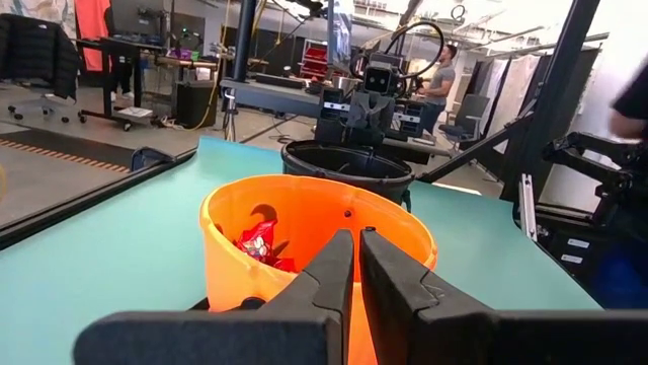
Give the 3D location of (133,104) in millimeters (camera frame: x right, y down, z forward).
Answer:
(-2757, -1154, 4630)

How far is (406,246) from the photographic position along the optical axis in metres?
0.267

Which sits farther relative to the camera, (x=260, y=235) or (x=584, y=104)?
(x=584, y=104)

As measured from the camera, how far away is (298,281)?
0.070 m

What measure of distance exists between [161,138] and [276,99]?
3359 mm

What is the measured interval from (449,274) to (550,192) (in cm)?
413.4

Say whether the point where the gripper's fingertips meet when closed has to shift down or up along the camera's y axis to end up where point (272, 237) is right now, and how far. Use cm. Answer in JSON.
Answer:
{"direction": "down", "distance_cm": 3.1}

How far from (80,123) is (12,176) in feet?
5.735

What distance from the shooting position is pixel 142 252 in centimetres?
38.7

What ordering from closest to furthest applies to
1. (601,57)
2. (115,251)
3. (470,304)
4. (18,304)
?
(470,304) < (18,304) < (115,251) < (601,57)

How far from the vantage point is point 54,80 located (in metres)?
3.574

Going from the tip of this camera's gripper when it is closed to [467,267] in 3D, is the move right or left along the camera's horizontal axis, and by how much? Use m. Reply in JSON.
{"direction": "right", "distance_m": 0.198}

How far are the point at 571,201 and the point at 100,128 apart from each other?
5373 millimetres

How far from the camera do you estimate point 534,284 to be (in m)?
0.471

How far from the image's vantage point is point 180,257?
393 mm

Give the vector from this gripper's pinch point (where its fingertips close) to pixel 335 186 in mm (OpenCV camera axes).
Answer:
(-1, -19, 215)

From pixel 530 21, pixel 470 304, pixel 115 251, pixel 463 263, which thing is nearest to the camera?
pixel 470 304

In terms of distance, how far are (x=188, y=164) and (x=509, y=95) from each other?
5.131 meters

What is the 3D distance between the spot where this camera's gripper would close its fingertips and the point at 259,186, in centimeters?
21.4

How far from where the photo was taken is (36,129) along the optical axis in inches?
134.80

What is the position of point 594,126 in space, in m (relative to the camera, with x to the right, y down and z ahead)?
(2.810, -0.627, 3.397)

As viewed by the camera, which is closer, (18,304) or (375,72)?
(18,304)

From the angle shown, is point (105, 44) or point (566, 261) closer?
point (566, 261)

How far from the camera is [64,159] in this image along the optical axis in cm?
285.9

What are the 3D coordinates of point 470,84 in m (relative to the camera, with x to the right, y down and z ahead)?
(2.181, -1.540, 4.955)

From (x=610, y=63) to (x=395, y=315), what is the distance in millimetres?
4576

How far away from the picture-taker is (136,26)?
3.897 m
